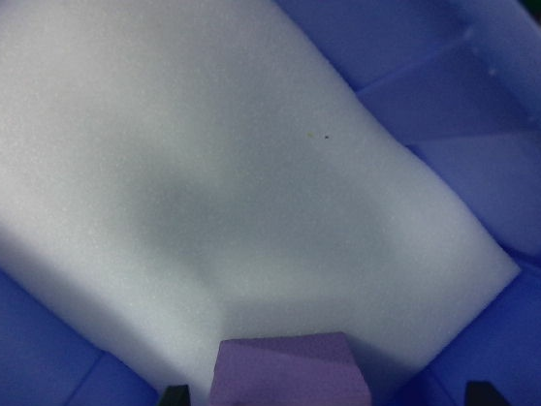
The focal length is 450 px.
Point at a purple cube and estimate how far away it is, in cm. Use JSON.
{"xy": [293, 397], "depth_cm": 16.2}
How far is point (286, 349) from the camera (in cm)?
20.4
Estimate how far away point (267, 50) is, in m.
0.197
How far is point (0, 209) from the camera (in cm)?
20.2
